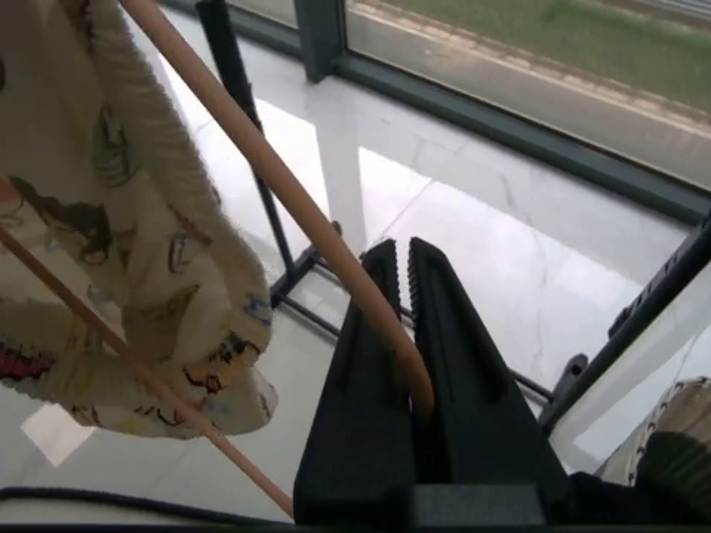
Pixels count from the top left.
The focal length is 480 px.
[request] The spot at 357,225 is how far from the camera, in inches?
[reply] Its depth is about 54.4 in.
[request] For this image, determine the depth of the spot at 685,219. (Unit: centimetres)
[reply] Somewhere near 126.4 cm.
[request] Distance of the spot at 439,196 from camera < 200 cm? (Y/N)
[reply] Y
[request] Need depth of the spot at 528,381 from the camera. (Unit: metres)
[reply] I'd estimate 1.087 m.
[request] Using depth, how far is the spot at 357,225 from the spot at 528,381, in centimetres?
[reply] Somewhere around 61.8 cm.
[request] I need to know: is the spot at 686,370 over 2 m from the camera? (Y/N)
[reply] N
